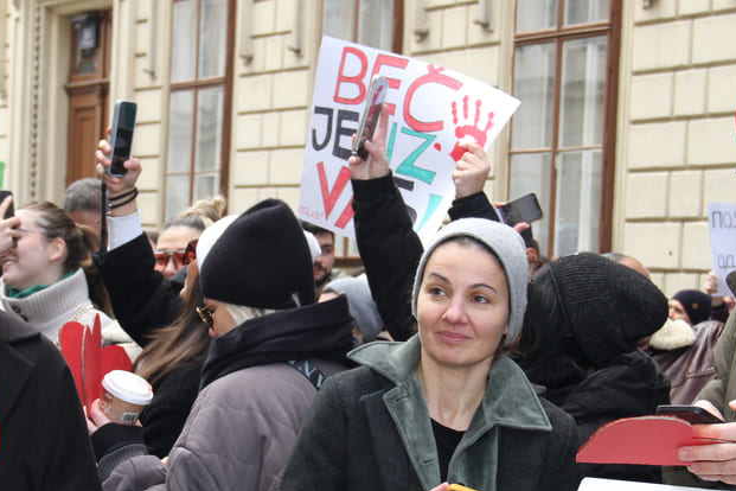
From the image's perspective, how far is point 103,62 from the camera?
14633 mm

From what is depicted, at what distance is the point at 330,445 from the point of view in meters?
2.69

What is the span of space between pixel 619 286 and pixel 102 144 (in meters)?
2.25

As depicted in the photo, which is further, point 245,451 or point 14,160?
point 14,160

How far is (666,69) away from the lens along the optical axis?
29.1 ft

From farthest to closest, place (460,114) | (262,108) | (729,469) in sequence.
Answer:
(262,108) > (460,114) > (729,469)

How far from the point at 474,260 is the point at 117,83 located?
1138 centimetres

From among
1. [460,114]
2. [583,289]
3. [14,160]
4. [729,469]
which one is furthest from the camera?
[14,160]

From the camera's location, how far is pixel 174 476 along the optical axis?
2841mm

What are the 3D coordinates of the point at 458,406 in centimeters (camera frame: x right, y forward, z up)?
(19, 278, -35)

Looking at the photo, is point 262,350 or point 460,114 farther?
point 460,114

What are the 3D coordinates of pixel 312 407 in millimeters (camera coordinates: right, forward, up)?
(-120, 2753, -347)

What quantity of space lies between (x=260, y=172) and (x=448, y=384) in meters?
9.36

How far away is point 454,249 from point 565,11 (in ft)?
23.8

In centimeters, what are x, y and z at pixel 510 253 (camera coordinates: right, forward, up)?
(31, 285, -2)

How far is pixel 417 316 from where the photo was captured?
280cm

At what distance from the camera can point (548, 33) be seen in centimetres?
980

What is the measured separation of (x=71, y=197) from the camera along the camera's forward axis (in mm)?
7037

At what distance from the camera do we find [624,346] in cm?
319

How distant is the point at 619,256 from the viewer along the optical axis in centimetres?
717

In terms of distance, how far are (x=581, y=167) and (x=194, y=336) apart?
251 inches

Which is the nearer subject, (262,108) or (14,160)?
(262,108)

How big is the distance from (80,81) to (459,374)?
12.9 m
